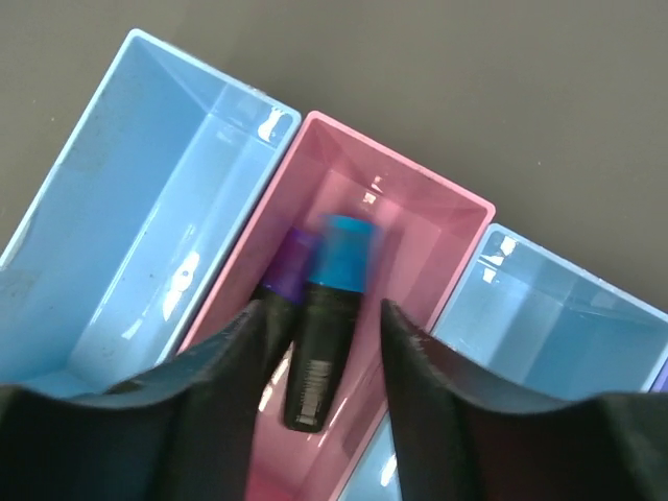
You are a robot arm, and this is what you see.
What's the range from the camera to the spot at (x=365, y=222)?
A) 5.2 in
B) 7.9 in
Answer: B) 7.9 in
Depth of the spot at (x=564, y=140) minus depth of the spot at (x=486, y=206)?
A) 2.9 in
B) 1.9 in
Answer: A) 2.9 in
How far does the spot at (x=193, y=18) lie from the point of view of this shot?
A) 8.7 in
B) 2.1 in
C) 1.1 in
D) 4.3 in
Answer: A) 8.7 in
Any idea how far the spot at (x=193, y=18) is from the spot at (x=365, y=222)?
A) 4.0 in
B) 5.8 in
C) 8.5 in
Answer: B) 5.8 in
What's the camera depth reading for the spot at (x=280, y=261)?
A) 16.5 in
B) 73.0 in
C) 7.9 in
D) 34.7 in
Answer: C) 7.9 in
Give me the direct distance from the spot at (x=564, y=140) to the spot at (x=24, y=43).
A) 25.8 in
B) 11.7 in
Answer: B) 11.7 in
